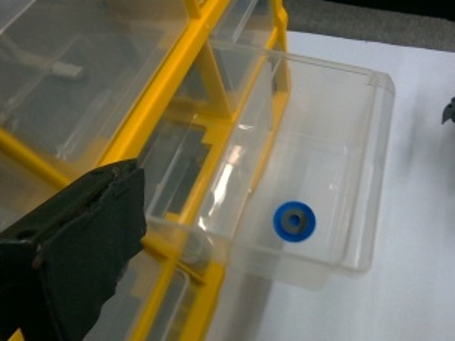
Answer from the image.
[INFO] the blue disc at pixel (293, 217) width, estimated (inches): 1.1
